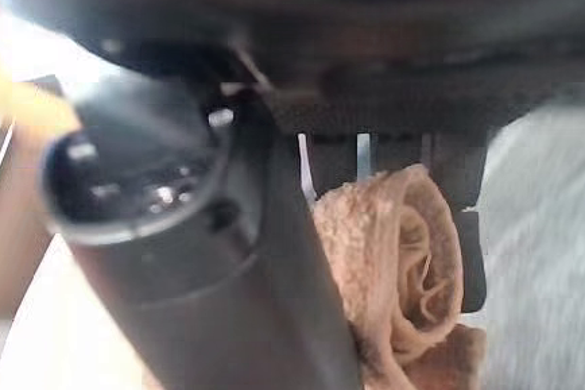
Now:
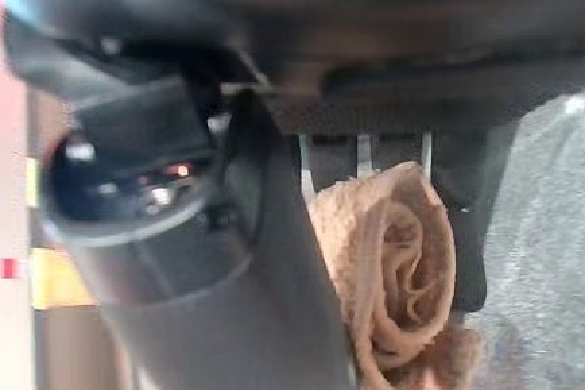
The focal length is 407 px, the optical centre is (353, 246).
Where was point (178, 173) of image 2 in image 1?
moved
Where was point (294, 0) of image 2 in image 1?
on the gripper
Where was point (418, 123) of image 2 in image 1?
on the gripper
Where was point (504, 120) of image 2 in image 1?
on the gripper
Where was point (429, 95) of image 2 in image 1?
on the gripper
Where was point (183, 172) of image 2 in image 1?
moved
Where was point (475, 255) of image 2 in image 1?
on the gripper
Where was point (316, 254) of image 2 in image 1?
moved
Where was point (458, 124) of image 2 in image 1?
on the gripper
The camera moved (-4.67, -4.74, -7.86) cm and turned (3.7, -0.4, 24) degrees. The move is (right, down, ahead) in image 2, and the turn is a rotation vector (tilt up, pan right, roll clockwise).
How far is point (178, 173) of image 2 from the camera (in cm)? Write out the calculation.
Same point in image 1: it moved, so can't triangulate
Estimated depth ~ 6.0 cm
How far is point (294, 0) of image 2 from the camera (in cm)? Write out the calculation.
Same point in image 1: it moves with the camera, so can't triangulate
Estimated depth ~ 5.1 cm
